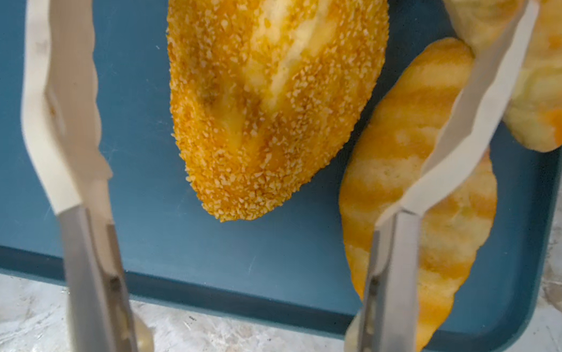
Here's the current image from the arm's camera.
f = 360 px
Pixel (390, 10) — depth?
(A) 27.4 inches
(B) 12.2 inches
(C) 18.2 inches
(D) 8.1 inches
D
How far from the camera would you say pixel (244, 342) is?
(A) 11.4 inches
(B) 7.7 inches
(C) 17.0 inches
B
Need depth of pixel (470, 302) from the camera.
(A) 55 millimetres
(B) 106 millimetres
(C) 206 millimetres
C
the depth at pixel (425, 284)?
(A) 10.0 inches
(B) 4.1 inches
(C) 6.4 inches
C
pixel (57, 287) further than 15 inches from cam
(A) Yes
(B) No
B
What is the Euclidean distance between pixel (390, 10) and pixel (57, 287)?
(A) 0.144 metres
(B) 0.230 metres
B
